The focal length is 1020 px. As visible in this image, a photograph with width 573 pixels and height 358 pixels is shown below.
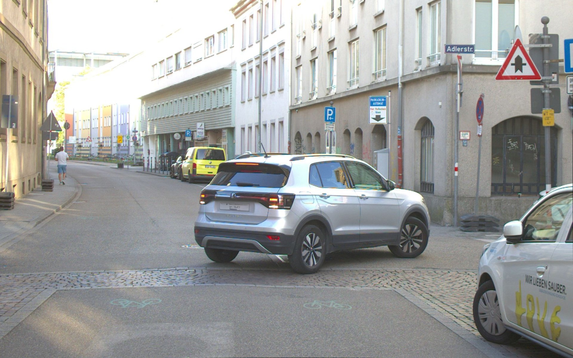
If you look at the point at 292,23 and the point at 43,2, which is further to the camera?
the point at 292,23

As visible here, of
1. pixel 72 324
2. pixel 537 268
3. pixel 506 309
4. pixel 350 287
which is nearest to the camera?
pixel 537 268

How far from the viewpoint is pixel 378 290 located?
12259mm

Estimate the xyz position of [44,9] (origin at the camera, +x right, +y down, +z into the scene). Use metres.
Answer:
(-9.14, -6.27, 38.96)

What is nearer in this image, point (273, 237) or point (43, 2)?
point (273, 237)

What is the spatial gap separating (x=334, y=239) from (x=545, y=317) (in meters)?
6.22

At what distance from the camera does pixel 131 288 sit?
12.0 metres

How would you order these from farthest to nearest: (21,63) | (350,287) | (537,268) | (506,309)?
(21,63), (350,287), (506,309), (537,268)

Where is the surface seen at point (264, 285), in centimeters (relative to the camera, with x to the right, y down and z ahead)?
(-24, 133, 1248)

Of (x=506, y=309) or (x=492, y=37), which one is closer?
(x=506, y=309)

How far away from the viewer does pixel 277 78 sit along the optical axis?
50.2 meters

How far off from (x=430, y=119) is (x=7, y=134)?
11.2 metres

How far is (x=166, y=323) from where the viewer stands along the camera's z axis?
9433mm

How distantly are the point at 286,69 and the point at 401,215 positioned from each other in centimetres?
3365

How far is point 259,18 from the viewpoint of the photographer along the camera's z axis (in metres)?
56.1

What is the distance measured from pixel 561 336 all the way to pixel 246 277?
635cm

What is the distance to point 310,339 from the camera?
28.5ft

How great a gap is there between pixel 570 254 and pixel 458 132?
16196 millimetres

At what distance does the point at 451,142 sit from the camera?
78.3ft

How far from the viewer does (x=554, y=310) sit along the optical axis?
7.53 m

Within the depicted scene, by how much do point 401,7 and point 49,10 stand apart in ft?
60.0

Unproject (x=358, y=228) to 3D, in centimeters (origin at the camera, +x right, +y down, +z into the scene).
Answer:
(103, 73, 1415)

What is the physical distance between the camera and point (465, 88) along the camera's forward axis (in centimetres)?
2333
